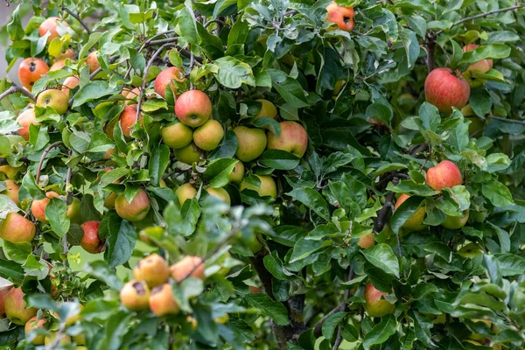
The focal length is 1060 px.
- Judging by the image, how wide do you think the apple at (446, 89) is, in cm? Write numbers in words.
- Seven centimetres.
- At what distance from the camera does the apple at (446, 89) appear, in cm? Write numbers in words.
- One hundred sixty-four centimetres.
